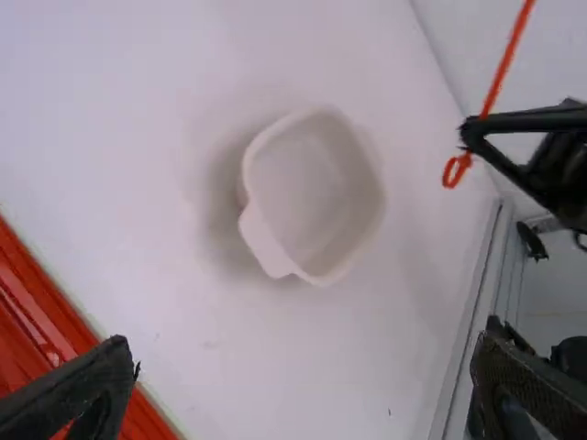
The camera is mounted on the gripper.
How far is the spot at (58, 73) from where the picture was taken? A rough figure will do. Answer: ~24 cm
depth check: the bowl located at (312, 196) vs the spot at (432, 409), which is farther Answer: The spot at (432, 409)
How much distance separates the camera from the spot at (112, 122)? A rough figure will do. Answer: ~25 cm
